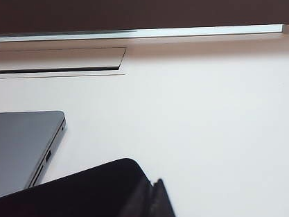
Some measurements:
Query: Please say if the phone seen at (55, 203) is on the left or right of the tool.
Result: Left.
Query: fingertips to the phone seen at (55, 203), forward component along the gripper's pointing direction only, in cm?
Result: It's 9.8cm.
